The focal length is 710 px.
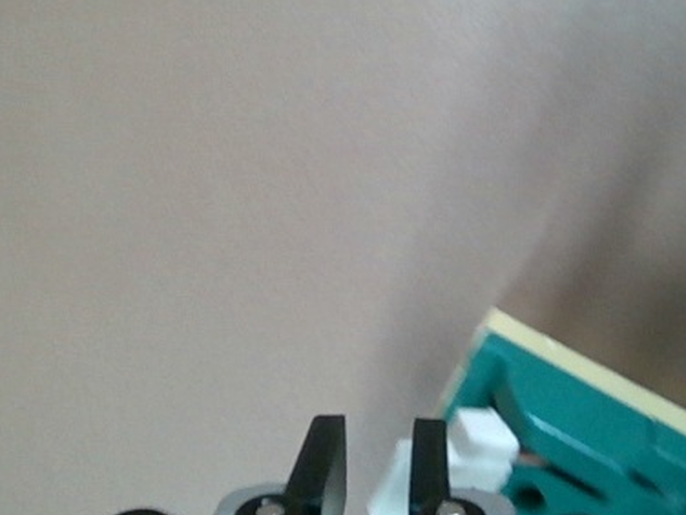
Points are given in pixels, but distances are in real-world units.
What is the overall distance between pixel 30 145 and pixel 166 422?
4.39 inches

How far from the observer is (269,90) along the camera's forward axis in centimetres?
22.2

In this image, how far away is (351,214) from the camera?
0.224 m

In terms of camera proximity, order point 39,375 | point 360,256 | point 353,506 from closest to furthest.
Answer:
point 360,256 < point 353,506 < point 39,375

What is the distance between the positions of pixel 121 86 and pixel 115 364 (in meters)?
0.102

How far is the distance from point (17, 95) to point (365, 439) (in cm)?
17.1

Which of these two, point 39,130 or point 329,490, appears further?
point 39,130

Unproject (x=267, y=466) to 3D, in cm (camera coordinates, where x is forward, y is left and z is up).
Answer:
(26.2, 2.6, -7.4)

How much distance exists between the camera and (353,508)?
0.832 feet

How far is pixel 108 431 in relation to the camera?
0.286 metres

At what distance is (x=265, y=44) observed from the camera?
219 millimetres

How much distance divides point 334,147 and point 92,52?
0.091 metres

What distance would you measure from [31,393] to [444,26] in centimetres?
21.5

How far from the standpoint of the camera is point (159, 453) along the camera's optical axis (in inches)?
10.99

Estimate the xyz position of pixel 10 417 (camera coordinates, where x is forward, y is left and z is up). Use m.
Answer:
(0.303, 0.131, -0.063)

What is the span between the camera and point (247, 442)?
263 millimetres

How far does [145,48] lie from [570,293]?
15.6 cm

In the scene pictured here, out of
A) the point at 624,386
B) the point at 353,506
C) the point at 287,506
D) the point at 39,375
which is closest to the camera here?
the point at 287,506

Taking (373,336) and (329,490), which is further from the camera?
(373,336)

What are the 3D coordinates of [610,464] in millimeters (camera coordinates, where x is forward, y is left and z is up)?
(171, -66, -51)

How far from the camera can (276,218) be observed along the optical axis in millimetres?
234

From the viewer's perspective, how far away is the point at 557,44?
0.611ft

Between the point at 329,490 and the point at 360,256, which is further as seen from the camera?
the point at 360,256
